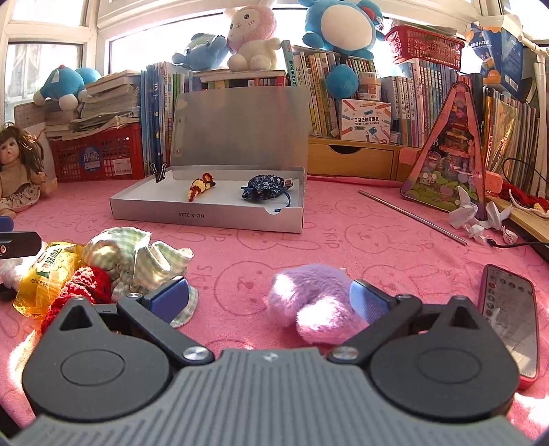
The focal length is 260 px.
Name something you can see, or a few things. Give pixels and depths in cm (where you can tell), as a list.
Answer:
- red phone (511,318)
- yellow packet (44,273)
- dark blue pouch (266,185): 41.1 cm
- metal rod (412,216): 37.6 cm
- pink cloth (377,247): 29.5 cm
- open silver box (206,216): 33.2 cm

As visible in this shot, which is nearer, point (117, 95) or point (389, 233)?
point (389, 233)

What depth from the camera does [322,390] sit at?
44 millimetres

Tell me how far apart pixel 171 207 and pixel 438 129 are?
461 millimetres

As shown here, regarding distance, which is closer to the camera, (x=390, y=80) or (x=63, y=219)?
(x=63, y=219)

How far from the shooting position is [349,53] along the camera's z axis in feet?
1.737

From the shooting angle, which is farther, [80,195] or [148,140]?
[148,140]

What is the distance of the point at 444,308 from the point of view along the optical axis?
0.072 meters

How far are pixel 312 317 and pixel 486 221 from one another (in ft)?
1.337

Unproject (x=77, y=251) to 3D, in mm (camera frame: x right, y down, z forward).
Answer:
(-191, 32, 196)

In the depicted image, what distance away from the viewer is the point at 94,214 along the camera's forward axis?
37.7 cm

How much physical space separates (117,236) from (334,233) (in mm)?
257

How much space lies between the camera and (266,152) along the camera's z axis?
54.0 centimetres

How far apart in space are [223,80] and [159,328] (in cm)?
60.4

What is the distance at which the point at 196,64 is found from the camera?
0.557 meters

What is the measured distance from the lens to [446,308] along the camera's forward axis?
0.071 metres

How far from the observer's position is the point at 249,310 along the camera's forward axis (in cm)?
20.3

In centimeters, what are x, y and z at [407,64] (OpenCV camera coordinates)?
(32.2, -36.7, 46.4)
